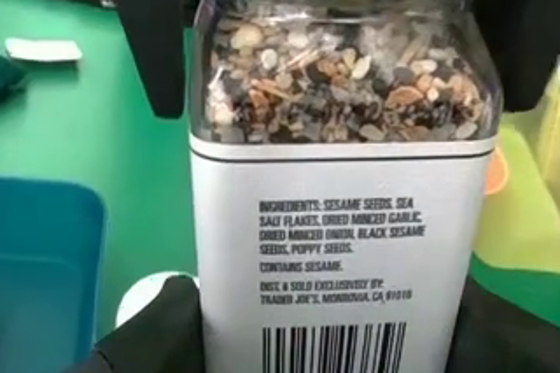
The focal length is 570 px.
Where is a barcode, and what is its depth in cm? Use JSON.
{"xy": [329, 365], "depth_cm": 8.9}
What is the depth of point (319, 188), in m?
0.074
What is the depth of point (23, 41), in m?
0.427
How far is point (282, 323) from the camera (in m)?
0.084
